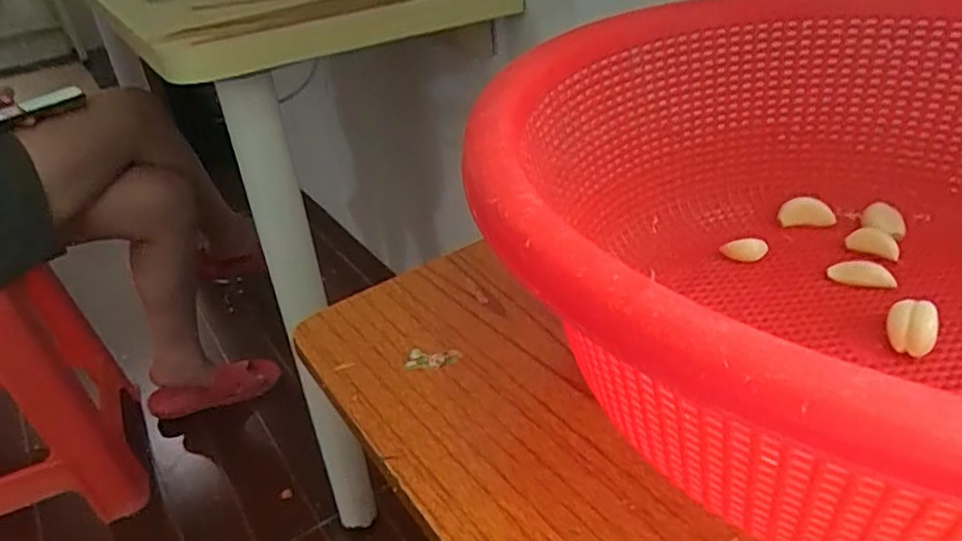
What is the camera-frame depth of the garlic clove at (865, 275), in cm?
34.3
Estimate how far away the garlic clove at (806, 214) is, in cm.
38.9
